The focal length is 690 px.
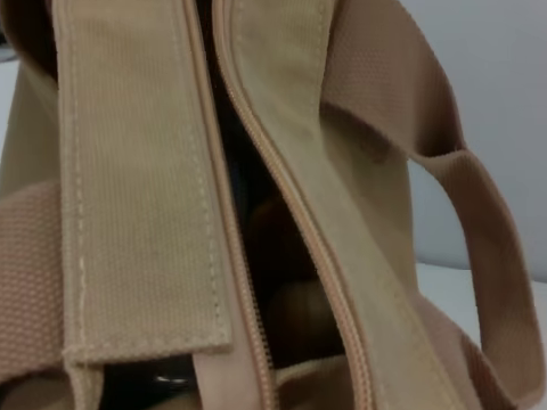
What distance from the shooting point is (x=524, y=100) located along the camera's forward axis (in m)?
0.54

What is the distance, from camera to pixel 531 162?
21.99 inches

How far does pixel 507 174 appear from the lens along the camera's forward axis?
571mm

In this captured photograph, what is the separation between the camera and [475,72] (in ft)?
1.82

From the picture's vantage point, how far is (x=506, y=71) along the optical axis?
0.54 meters

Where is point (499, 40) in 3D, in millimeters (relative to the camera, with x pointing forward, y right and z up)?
(535, 177, 129)

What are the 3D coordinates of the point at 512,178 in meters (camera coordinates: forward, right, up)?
(0.572, 0.199, 0.022)

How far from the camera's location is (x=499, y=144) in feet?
1.85

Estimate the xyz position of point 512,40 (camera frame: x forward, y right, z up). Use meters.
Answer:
(0.530, 0.185, 0.128)

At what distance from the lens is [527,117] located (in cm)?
54.7

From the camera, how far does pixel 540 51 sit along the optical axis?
52.4 centimetres

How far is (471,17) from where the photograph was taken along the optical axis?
0.54 metres
